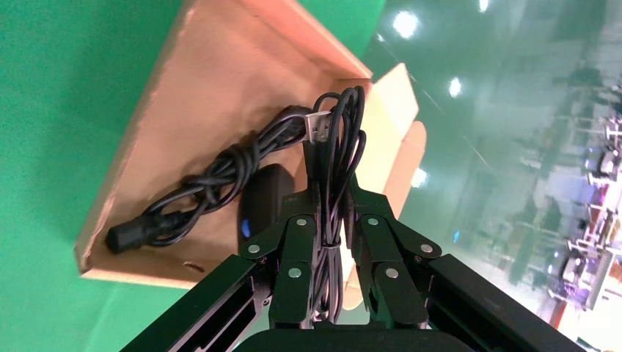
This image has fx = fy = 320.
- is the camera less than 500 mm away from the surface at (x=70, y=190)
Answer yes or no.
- yes
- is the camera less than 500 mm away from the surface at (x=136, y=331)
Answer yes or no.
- yes
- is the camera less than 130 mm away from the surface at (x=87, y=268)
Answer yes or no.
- no
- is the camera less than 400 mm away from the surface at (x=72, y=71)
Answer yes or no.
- yes
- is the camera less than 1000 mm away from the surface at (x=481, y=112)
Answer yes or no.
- yes
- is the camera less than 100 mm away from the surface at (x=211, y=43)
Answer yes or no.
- no
